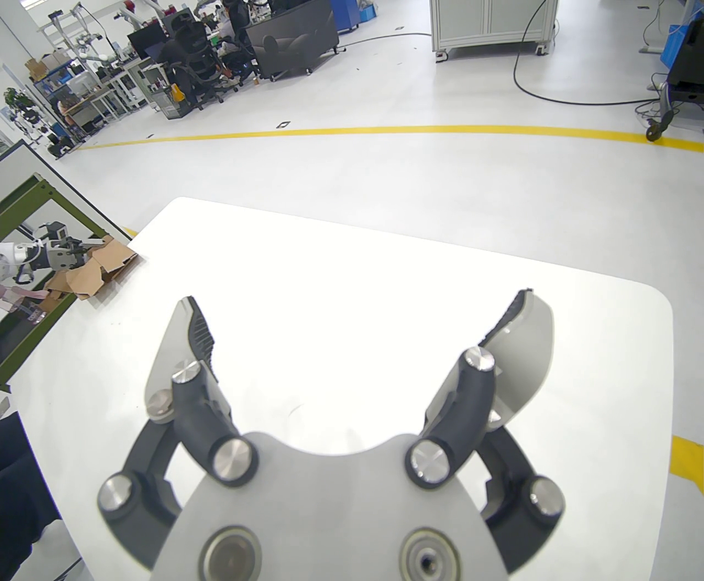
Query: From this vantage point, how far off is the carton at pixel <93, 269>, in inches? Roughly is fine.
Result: ~22 in
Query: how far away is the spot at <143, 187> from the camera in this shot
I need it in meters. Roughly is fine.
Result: ~2.17 m
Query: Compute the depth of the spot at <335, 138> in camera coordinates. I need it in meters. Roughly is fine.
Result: ~1.88 m
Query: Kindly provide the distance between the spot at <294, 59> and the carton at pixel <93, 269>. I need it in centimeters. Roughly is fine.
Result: ~259 cm
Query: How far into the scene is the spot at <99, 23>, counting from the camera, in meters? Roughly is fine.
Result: ~3.00 m
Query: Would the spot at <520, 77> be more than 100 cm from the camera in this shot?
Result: Yes
